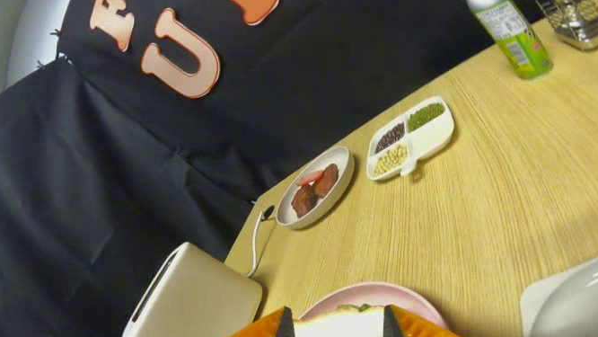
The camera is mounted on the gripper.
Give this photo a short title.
Tilted view of a tabletop
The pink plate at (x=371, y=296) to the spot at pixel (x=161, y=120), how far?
111.9 centimetres
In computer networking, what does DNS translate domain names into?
IP addresses
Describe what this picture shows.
A tilted view from a robot's gripper shows a wooden table with a divided dish, a bowl of reddish-brown food, a pink plate and a white appliance, in front of a black cloth with orange letters.
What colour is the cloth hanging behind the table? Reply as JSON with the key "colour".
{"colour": "black"}
